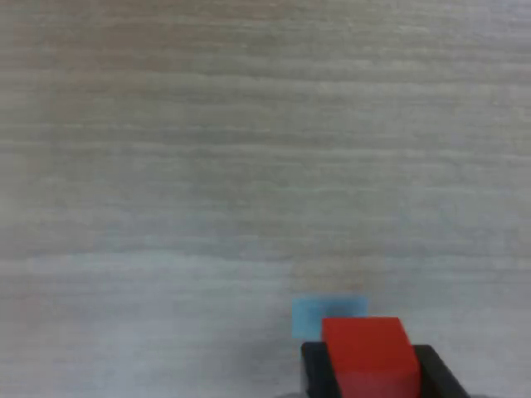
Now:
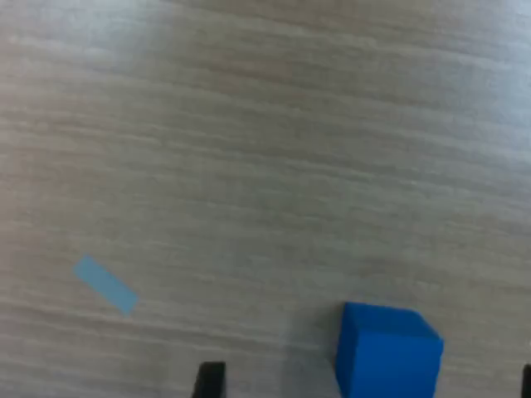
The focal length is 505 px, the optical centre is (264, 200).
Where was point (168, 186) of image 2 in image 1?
out of view
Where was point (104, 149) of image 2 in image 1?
out of view
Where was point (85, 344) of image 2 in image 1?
out of view
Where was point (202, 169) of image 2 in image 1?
out of view
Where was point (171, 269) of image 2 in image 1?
out of view
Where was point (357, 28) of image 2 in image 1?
out of view
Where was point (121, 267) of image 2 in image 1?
out of view
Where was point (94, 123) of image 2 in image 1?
out of view
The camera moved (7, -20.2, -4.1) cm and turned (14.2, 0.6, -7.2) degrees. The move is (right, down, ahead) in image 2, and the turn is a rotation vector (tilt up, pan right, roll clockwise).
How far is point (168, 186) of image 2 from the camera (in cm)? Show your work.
In image 1: out of view, so can't triangulate
Depth ≈ 16.7 cm
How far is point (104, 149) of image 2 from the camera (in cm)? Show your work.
In image 1: out of view, so can't triangulate
Depth ≈ 16.4 cm
